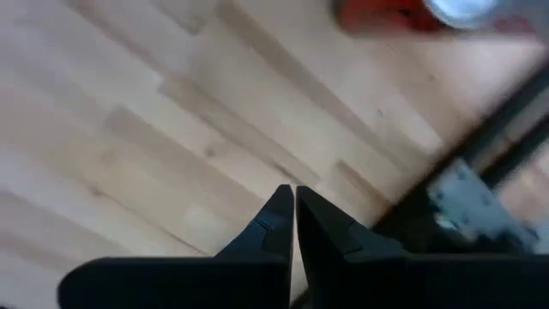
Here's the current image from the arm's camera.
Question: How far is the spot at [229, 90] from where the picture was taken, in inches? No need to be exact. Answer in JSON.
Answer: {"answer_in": 10}

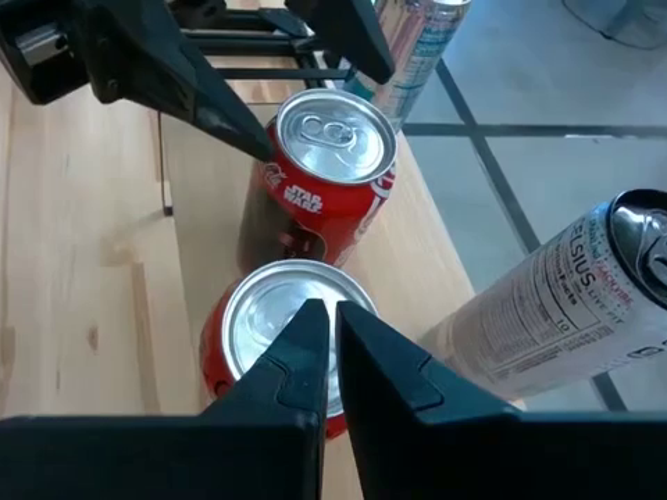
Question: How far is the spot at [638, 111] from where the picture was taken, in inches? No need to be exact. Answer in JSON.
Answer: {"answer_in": 96}

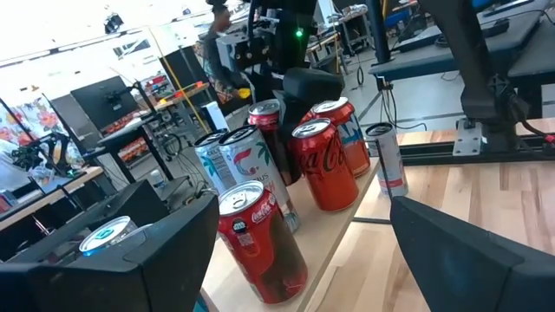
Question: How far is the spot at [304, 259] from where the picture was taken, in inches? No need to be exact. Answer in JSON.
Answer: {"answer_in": 13}

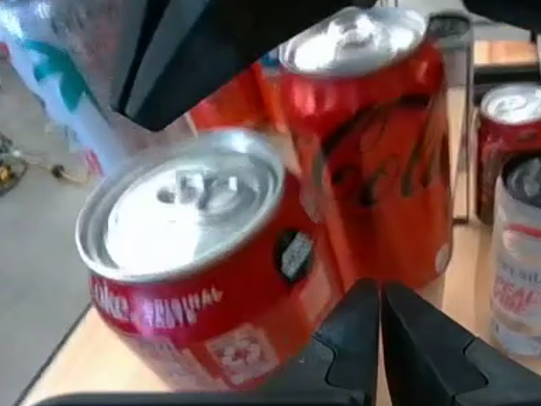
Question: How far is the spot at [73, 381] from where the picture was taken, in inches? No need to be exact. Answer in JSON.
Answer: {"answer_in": 10}

